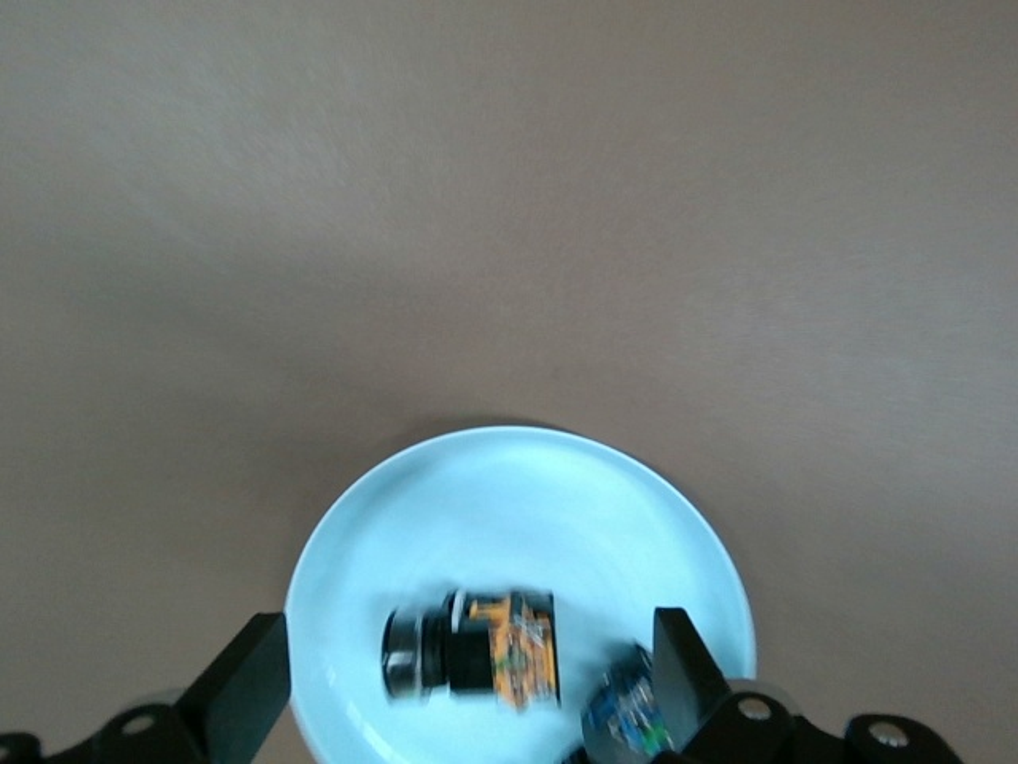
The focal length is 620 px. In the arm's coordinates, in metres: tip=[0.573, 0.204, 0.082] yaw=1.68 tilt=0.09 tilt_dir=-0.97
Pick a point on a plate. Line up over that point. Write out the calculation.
Plate: pixel (509, 510)
Where the gripper would land: (505, 513)
Error right in the picture ≈ 0.001 m
Error up in the picture ≈ 0.002 m
Picture right, in the arm's axes = (cos(yaw), sin(yaw)) = (cos(1.68), sin(1.68)) = (-0.109, 0.994)
Picture up, in the arm's axes = (-sin(yaw), cos(yaw)) = (-0.994, -0.109)
Move = error right × picture right + error up × picture up = 0.001 × (-0.109, 0.994) + 0.002 × (-0.994, -0.109) = (-0.002, 0.001) m
Target = tip + move = (0.573, 0.204) + (-0.002, 0.001) = (0.571, 0.205) m
Length of the move = √((-0.002)² + 0.001²) = 0.002 m
Already lined up (within 0.02 m)? 0.002 < 0.02, so yes
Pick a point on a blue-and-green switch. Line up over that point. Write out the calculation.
Blue-and-green switch: pixel (624, 710)
Where the gripper would land: (505, 513)
Error right in the picture ≈ 0.046 m
Error up in the picture ≈ -0.069 m
Picture right, in the arm's axes = (cos(yaw), sin(yaw)) = (cos(1.68), sin(1.68)) = (-0.109, 0.994)
Picture up, in the arm's axes = (-sin(yaw), cos(yaw)) = (-0.994, -0.109)
Move = error right × picture right + error up × picture up = 0.046 × (-0.109, 0.994) + (-0.069) × (-0.994, -0.109) = (0.064, 0.053) m
Target = tip + move = (0.573, 0.204) + (0.064, 0.053) = (0.637, 0.257) m
Length of the move = √(0.064² + 0.053²) = 0.083 m
Already lined up (within 0.02 m)? 0.083 ≥ 0.02, so no
